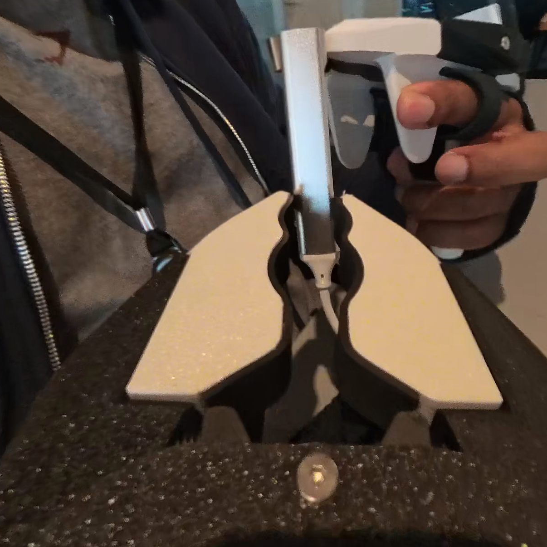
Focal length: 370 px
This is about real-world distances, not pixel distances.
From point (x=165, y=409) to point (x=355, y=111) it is 6.5 in.
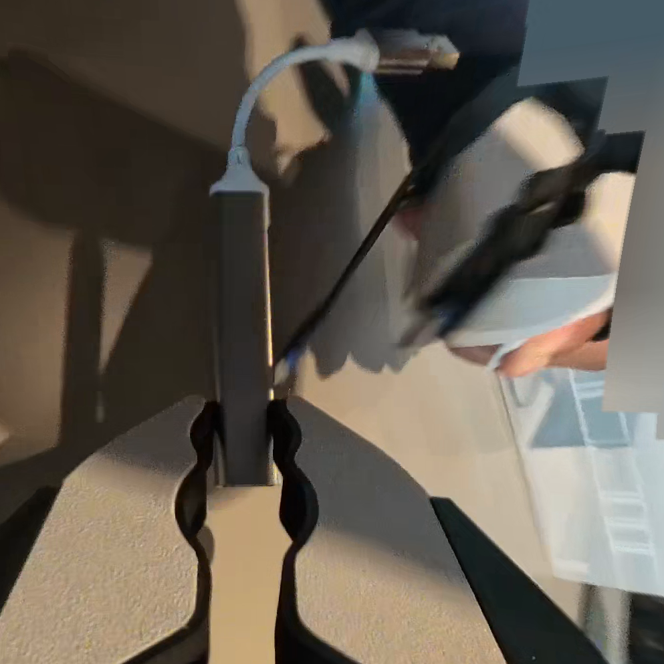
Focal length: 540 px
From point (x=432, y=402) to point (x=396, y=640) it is 11.4 in.
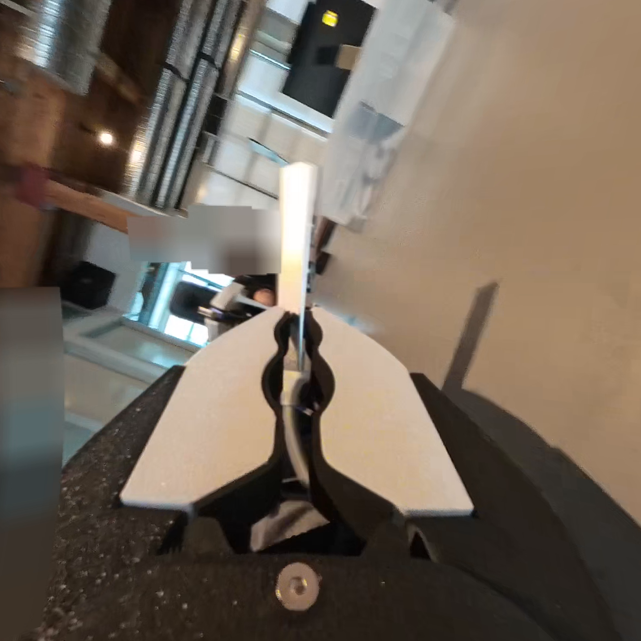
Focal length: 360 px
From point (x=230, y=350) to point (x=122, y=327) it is 190.3 in.
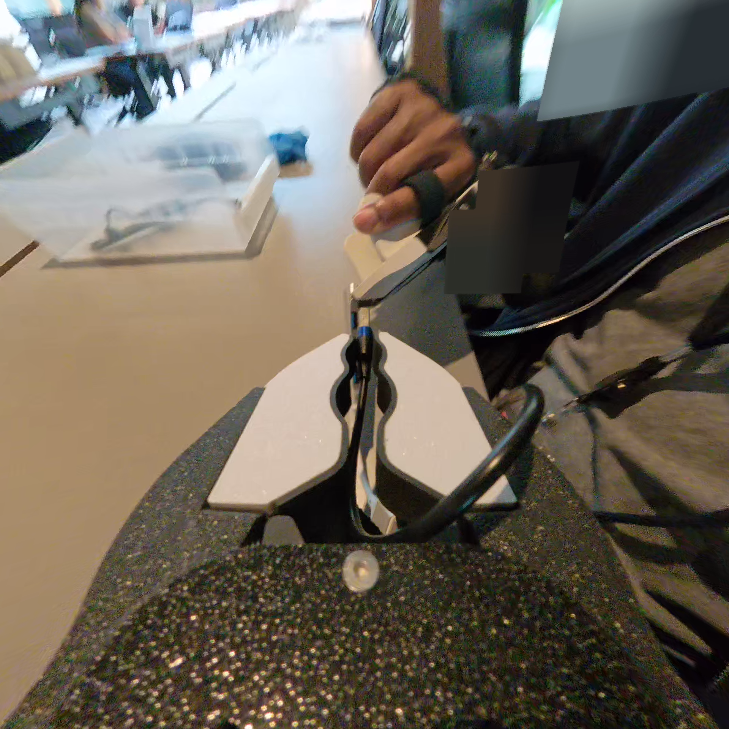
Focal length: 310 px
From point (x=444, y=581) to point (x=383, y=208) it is 7.9 in.
